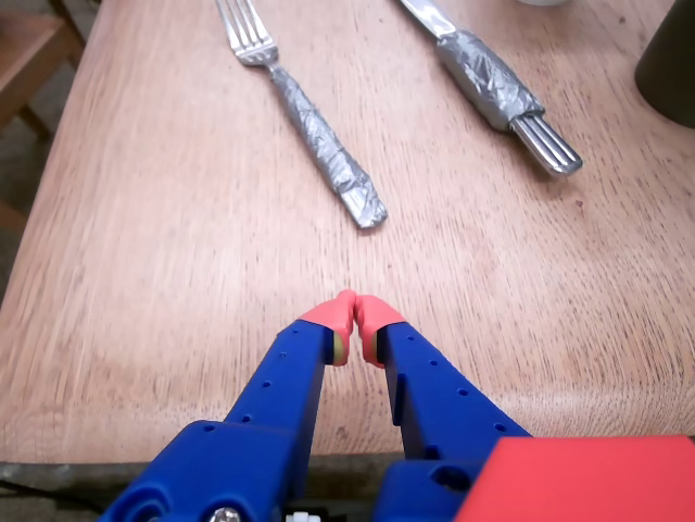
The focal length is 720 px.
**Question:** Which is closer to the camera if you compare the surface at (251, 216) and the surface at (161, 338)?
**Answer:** the surface at (161, 338)

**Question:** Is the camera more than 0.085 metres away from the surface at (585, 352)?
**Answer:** yes

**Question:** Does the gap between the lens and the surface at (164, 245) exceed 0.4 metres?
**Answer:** no

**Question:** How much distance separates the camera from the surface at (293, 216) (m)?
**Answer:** ~0.220 metres

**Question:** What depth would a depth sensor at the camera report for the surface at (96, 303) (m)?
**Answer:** ~0.195 metres

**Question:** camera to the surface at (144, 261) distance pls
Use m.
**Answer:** ~0.206 metres

